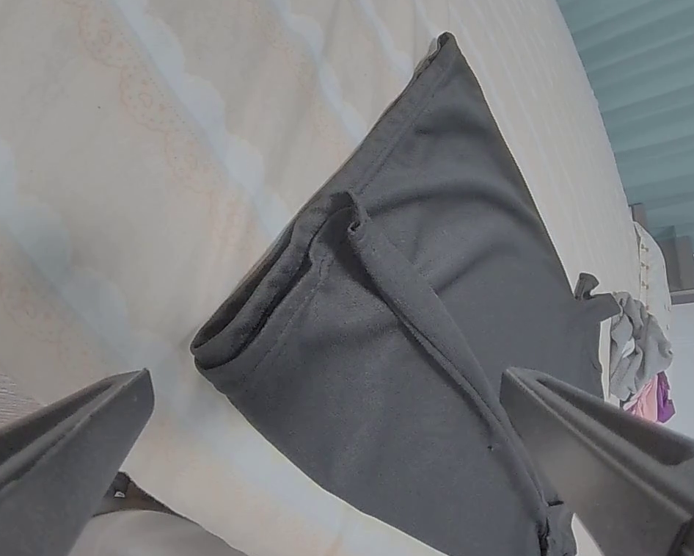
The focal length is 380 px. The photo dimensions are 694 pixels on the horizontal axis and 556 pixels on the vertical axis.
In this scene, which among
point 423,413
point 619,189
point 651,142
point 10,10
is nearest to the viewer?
point 10,10

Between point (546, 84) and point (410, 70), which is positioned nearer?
point (410, 70)

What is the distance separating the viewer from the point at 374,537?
0.678ft

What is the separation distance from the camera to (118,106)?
111mm

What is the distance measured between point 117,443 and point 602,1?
181.2 centimetres

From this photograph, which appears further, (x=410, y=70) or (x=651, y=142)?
(x=651, y=142)

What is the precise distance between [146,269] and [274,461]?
0.098 m

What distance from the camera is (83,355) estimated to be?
112 mm

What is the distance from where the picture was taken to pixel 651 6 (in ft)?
3.226

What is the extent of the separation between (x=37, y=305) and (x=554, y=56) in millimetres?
906

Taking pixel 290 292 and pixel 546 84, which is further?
pixel 546 84

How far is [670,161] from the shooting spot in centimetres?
139.4

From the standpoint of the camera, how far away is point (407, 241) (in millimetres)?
215

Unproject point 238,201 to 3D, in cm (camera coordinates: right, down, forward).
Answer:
(-4.3, -3.0, 14.6)

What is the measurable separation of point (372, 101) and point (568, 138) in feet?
1.858

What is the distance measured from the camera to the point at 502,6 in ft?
1.446

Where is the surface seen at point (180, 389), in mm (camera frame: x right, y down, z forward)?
(-60, 43, 133)

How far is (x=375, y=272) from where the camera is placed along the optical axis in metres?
0.187

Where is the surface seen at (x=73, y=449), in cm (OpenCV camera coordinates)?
(-5.2, 3.6, 6.3)

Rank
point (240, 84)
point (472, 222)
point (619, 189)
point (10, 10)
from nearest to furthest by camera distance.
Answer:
point (10, 10), point (240, 84), point (472, 222), point (619, 189)

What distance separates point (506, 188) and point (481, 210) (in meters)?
0.062

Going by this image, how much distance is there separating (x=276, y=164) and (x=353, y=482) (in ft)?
0.516

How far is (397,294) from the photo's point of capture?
0.646 feet
